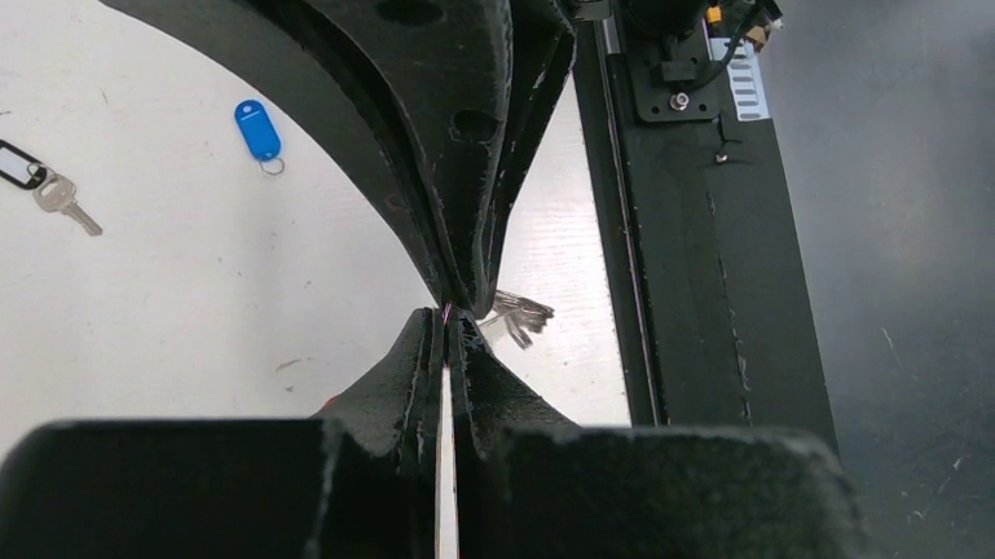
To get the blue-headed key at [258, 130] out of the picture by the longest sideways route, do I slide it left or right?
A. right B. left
A. right
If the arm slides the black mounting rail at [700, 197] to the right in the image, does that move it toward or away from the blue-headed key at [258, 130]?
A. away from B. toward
A. away from
